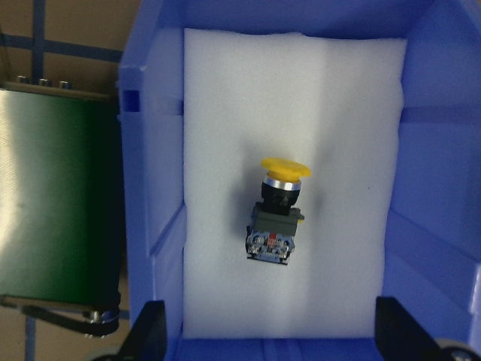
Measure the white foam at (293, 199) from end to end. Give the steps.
Real span ≈ 25.6 cm
Endpoints: (292, 336), (295, 34)
Span in the image = √((295 − 292)² + (336 − 34)²) = 302 px
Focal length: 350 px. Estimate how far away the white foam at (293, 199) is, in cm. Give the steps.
Distance from the camera = focal length × real span / span in the image = 350 × 25.6 / 302 = 29.7 cm
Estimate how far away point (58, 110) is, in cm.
23.3
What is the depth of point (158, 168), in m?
0.198
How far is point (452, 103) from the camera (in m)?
0.227
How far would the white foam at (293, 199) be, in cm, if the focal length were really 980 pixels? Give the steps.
Distance from the camera = focal length × real span / span in the image = 980 × 25.6 / 302 = 83.1 cm
